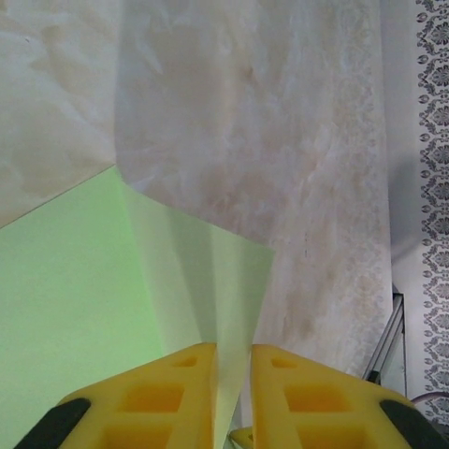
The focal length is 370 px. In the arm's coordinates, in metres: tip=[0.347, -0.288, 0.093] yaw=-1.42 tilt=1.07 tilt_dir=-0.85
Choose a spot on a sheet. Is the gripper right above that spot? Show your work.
Sheet: at (51, 310)
Spot straight below the gripper: (63, 323)
Gap right in the picture ≈ -0.004 m
Gap up in the picture ≈ 0.006 m
Picture right, in the arm's axes = (cos(yaw), sin(yaw)) = (cos(-1.42), sin(-1.42)) = (0.150, -0.989)
Picture up, in the arm's axes = (-sin(yaw), cos(yaw)) = (0.989, 0.150)
Move = gap right * picture right + gap up * picture up = -0.004 * (0.150, -0.989) + 0.006 * (0.989, 0.150) = (0.005, 0.005) m
Target = tip + move = (0.347, -0.288) + (0.005, 0.005) = (0.352, -0.283) m
Distance to move = sqrt(0.005^2 + 0.005^2) = 0.007 m
Lined up (within 0.02 m)? 0.007 < 0.02, so yes
